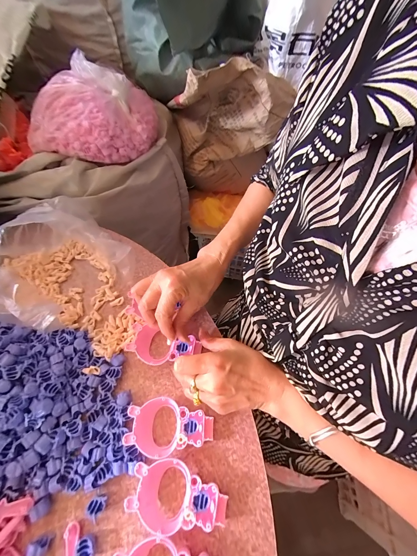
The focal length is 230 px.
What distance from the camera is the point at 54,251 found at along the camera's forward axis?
1.397 feet

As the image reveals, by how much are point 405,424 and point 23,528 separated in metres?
0.381

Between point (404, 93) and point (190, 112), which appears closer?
point (404, 93)

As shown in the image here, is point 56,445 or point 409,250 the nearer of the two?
point 409,250

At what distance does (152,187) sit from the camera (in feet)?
1.888

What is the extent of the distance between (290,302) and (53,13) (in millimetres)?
1303

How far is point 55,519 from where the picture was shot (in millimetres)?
249

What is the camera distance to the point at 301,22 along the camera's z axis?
48.6cm

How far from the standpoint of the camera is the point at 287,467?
14.83 inches

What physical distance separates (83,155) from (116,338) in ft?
1.362

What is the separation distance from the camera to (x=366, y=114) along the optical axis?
5.32 inches

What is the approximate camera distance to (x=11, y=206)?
0.469m

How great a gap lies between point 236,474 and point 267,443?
12.9cm

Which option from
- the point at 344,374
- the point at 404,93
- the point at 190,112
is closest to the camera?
the point at 404,93

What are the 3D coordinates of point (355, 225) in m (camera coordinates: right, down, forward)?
(0.098, -0.035, 0.150)

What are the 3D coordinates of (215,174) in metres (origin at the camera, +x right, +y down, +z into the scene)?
(0.023, -0.336, 0.733)

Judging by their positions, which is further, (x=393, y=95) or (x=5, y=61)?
(x=5, y=61)

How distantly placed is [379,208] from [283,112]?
58.8 cm

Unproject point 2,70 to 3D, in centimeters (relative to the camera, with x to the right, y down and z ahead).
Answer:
(-52.6, -52.8, 57.4)

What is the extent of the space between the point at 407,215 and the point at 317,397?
185mm

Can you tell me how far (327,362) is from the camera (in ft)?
0.645

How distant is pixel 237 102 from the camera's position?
1.905 feet

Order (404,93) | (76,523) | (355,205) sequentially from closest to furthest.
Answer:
(404,93), (355,205), (76,523)
